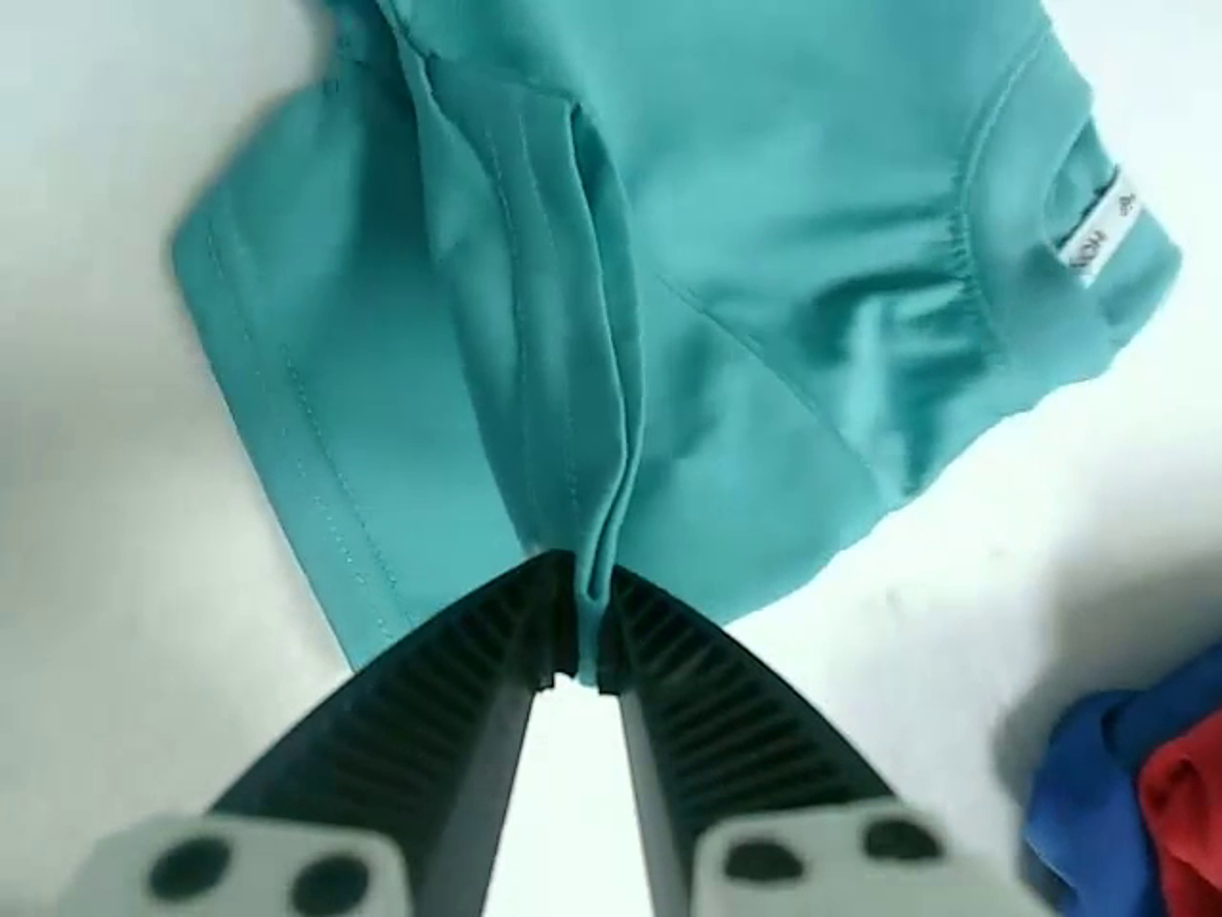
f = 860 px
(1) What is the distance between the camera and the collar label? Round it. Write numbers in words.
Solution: Twenty centimetres
